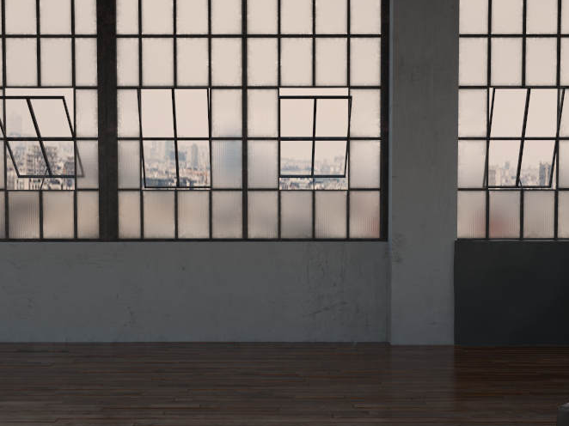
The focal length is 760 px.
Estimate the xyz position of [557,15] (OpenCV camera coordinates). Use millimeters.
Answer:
(2402, -1732, 6814)

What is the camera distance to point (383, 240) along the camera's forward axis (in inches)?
266

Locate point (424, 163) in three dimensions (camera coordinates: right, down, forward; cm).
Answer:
(119, -42, 655)

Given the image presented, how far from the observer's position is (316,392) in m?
4.75

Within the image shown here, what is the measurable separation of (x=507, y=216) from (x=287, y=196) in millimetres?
1969

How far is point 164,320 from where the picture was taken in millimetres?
6708

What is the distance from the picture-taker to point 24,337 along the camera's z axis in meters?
6.71

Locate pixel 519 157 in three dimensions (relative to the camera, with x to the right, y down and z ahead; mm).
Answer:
(2103, -493, 6856)

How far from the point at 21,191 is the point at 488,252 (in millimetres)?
4135

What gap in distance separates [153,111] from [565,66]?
3.65 meters

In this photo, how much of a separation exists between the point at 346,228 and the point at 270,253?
28.3 inches

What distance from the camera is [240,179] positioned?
680cm

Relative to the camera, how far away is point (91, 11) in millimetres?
6798

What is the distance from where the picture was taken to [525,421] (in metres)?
4.07

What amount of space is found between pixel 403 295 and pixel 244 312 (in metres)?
1.40

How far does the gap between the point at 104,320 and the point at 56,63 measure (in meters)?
2.31

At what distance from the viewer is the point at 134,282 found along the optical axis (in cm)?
671

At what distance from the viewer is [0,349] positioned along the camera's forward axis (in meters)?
6.34
